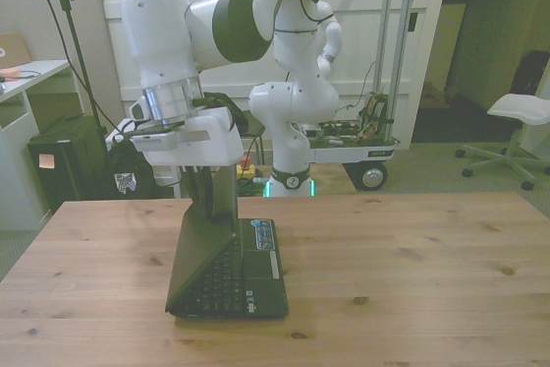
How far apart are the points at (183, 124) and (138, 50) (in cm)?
11.2
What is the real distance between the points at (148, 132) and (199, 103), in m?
0.125
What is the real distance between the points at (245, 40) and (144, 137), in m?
0.224
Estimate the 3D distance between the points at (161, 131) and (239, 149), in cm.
14.0
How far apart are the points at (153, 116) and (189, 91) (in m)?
0.065
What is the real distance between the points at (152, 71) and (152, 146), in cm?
13.8
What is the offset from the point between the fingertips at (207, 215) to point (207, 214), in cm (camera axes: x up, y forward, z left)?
0.1, -1.3, -0.1
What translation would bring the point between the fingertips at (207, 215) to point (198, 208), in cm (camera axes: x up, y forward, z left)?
1.3, -1.2, 1.4
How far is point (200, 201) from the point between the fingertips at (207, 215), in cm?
3.5
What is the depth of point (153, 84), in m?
0.528
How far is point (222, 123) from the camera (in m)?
0.522
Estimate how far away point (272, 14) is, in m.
0.543
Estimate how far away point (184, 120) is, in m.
0.557
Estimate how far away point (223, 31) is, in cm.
52.1
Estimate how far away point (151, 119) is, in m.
0.568
